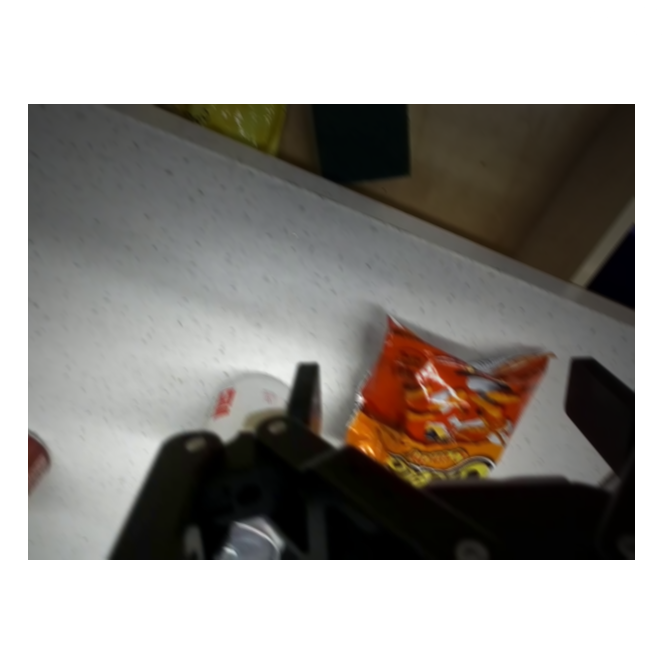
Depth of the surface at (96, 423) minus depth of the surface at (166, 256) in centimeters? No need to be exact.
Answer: ~7 centimetres.
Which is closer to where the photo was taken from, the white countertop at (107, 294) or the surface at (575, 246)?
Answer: The white countertop at (107, 294).
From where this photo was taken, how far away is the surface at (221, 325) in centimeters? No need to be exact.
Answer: ~27 centimetres.
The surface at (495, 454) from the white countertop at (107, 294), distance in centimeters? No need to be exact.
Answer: ~24 centimetres.
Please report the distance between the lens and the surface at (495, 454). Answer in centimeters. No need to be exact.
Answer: ~26 centimetres.
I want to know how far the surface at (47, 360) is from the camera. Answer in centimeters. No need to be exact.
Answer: ~29 centimetres.
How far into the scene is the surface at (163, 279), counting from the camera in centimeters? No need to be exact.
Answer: ~26 centimetres.
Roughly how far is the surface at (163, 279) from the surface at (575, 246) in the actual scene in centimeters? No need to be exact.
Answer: ~28 centimetres.
